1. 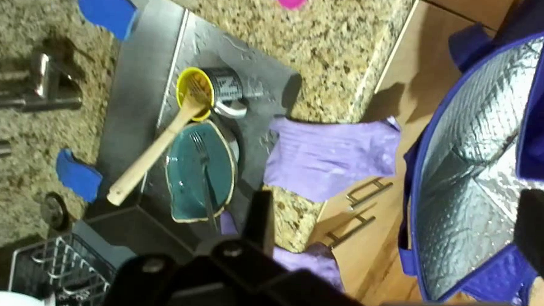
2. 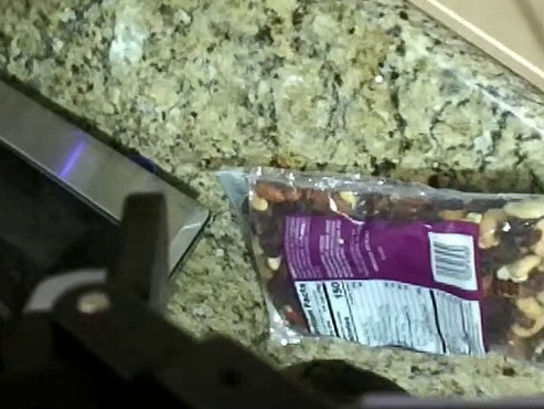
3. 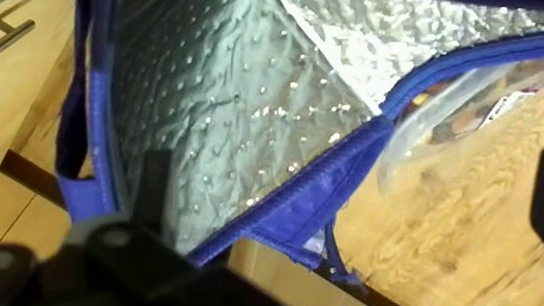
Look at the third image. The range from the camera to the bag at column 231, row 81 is 28.0 centimeters.
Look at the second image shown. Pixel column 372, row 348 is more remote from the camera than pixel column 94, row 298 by 48.2 centimeters.
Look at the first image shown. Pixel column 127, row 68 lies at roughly 87.6 centimeters from the camera.
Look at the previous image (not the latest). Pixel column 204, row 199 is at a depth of 56.8 centimeters.
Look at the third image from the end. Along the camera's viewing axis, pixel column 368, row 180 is 86.3 centimeters out.
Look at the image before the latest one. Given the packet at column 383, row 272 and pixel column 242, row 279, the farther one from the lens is pixel column 242, row 279.
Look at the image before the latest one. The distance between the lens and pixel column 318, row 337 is 60.7 centimeters.
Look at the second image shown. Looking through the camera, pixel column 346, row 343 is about 60.3 centimeters away.
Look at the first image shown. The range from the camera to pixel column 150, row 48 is 89.4 centimeters.
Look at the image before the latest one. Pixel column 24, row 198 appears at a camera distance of 49.0 centimeters.
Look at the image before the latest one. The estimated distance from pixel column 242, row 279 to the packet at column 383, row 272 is 13.6 centimeters.
